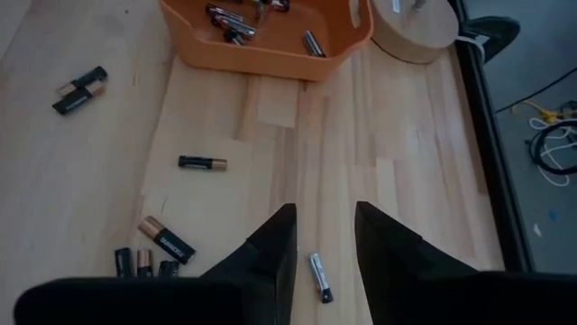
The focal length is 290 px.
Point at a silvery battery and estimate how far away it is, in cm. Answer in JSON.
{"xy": [317, 277], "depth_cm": 25.8}
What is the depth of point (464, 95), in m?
0.41
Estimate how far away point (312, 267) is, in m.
0.26
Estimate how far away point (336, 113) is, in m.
0.34
